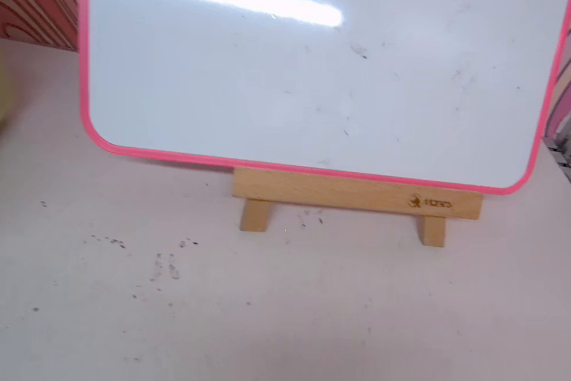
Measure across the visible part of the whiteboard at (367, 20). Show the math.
True size ≈ 34.9 cm
Edge pixels: (80, 20), (566, 20)
Size in pixels = 566 - 80 = 486 px
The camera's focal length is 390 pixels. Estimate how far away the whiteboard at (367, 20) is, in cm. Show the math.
Depth = focal length × true size / size in pixels = 390 × 34.9 / 486 = 28.0 cm
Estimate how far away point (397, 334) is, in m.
0.27
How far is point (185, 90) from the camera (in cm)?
26.1
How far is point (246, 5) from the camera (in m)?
0.26
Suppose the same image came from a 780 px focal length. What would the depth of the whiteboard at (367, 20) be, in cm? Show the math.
Depth = focal length × true size / size in pixels = 780 × 34.9 / 486 = 56.0 cm
